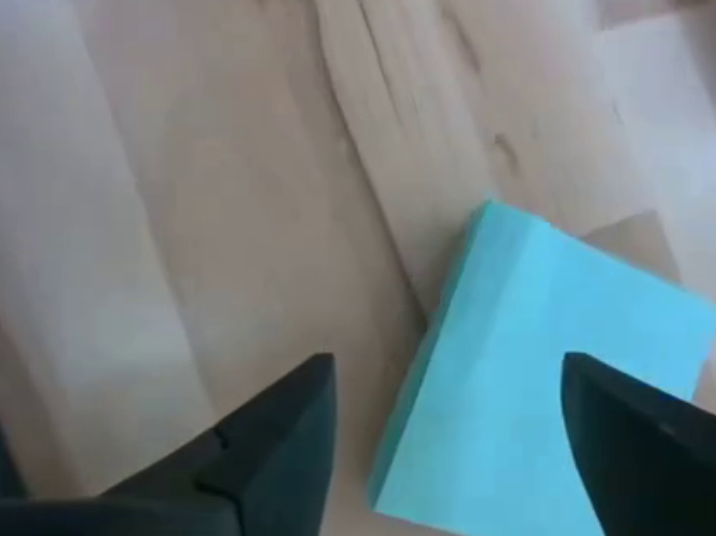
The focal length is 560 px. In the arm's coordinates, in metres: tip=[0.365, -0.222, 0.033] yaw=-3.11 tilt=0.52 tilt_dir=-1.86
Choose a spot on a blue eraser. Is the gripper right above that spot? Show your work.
Blue eraser: at (475, 475)
Spot straight below the gripper: (444, 372)
Error right in the image ≈ 0.007 m
Error up in the image ≈ -0.023 m
Image right, in the arm's axes = (cos(yaw), sin(yaw)) = (cos(-3.11), sin(-3.11)) = (-1.000, -0.032)
Image up, in the arm's axes = (-sin(yaw), cos(yaw)) = (0.032, -1.000)
Move = error right * image right + error up * image up = 0.007 * (-1.000, -0.032) + (-0.023) * (0.032, -1.000) = (-0.008, 0.023) m
Goal = tip + move = (0.365, -0.222) + (-0.008, 0.023) = (0.357, -0.199) m
Distance to move = sqrt((-0.008)^2 + 0.023^2) = 0.024 m
Lined up (within 0.02 m)? 0.024 >= 0.02, so no
